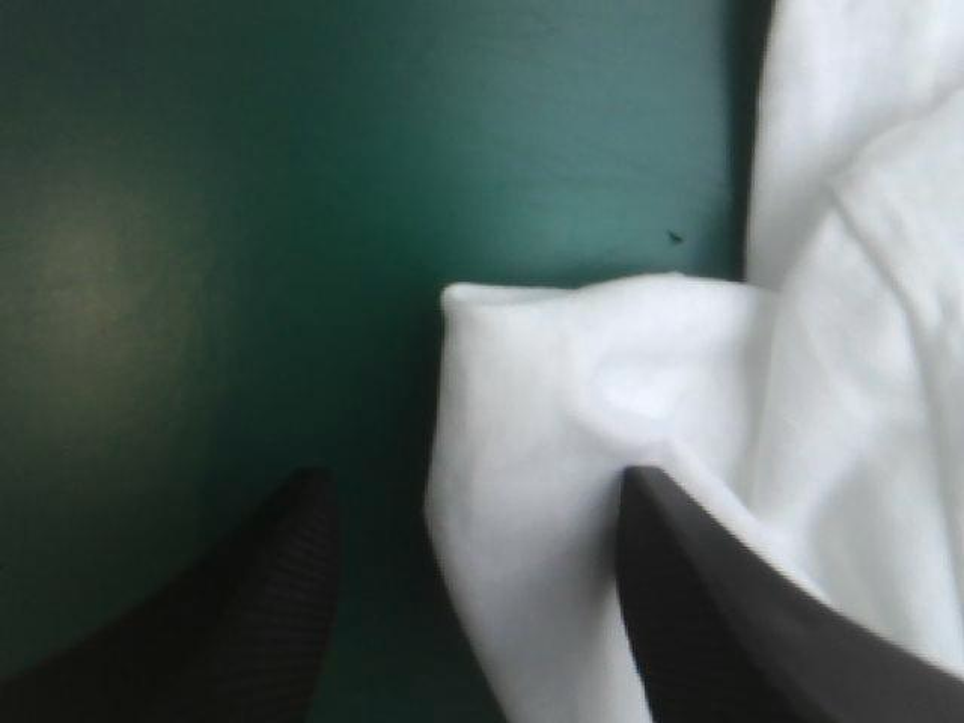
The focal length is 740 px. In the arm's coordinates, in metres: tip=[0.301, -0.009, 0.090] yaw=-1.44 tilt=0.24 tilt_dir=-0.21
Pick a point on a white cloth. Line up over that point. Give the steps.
White cloth: at (799, 402)
Where the gripper would land: (485, 520)
Error right in the image ≈ 0.053 m
Error up in the image ≈ 0.016 m
Image right, in the arm's axes = (cos(yaw), sin(yaw)) = (cos(-1.44), sin(-1.44)) = (0.130, -0.991)
Image up, in the arm's axes = (-sin(yaw), cos(yaw)) = (0.991, 0.130)
Move = error right · image right + error up · image up = 0.053 · (0.130, -0.991) + 0.016 · (0.991, 0.130) = (0.023, -0.050) m
New position = tip + move = (0.301, -0.009) + (0.023, -0.050) = (0.324, -0.059) m
Length of the move = √(0.023² + (-0.050)²) = 0.055 m
Lined up already (within 0.02 m)? 0.055 ≥ 0.02, so no
